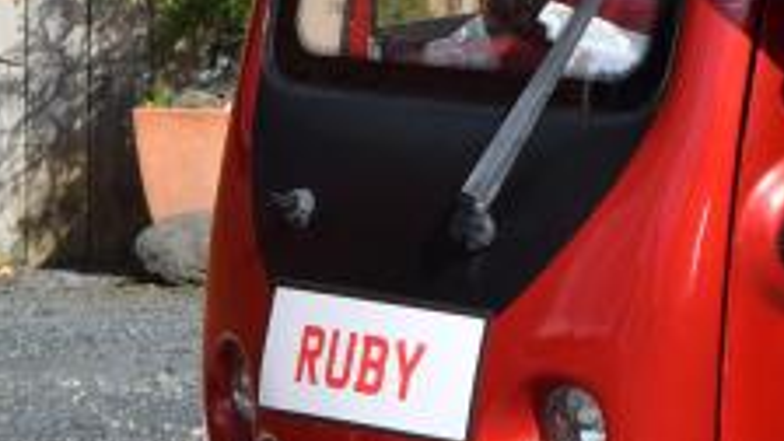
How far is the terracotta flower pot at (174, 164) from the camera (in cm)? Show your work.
Endpoints: (161, 104), (161, 222)
Physical size ≈ 35.5 cm
Apparent size = 222 − 104 = 118 px
Focal length ≈ 4180 px
Distance from the camera = focal length × physical size ÷ apparent size = 4180 × 35.5 ÷ 118 = 1257.5 cm
